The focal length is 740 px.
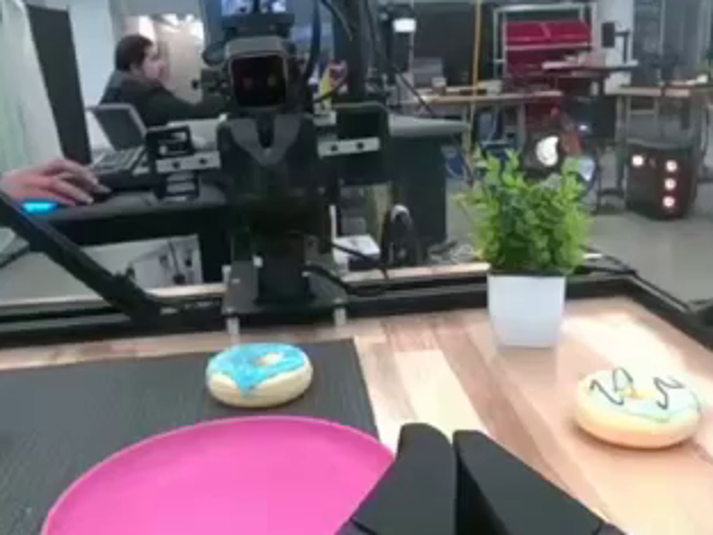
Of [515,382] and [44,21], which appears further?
[44,21]

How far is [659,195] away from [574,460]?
3597mm

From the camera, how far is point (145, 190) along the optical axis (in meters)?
1.176

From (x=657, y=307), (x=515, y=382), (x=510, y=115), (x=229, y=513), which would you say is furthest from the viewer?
(x=510, y=115)

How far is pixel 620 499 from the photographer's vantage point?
0.417 metres

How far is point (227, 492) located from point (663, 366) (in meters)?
0.370

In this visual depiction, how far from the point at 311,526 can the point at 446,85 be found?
355.4cm

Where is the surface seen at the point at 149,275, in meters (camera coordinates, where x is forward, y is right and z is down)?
(1.031, -0.283, 0.013)

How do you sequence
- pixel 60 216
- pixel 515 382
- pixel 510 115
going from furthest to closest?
pixel 510 115 > pixel 60 216 > pixel 515 382

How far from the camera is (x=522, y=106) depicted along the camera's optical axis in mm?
3649

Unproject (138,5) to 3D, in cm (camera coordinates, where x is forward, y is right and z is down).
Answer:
(385.3, -108.7, -129.8)

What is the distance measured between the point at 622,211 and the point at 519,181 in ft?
11.524

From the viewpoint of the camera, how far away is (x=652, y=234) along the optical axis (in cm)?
360.4

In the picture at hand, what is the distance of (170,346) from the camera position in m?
0.712

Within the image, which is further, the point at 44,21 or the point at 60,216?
the point at 44,21

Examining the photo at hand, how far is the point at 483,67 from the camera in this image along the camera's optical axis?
3.815 metres

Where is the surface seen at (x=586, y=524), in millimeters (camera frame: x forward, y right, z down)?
(71, 23, 26)

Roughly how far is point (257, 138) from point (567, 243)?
0.900 feet

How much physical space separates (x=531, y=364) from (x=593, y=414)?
13.8 centimetres

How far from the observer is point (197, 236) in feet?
3.727

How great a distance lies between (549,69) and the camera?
383.6 cm

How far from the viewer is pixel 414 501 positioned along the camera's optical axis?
7.8 centimetres

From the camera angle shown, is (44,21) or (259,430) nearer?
(259,430)
